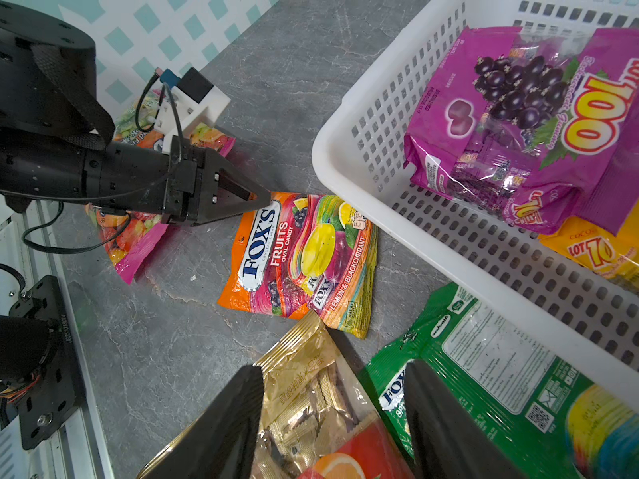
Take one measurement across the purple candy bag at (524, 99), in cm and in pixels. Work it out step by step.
Physical span: about 15.5 cm
Opposite edges: (446, 55), (613, 150)
Span in pixels = sqrt((613 - 446)^2 + (150 - 55)^2) = 192 px
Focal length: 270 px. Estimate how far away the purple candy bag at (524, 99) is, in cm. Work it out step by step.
Depth = focal length * physical span / span in pixels = 270 * 15.5 / 192 = 21.8 cm
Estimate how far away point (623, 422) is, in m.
0.166
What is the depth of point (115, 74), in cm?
48.0
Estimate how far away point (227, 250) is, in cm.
33.0
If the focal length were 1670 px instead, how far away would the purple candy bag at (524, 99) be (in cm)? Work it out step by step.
Depth = focal length * physical span / span in pixels = 1670 * 15.5 / 192 = 134.8 cm
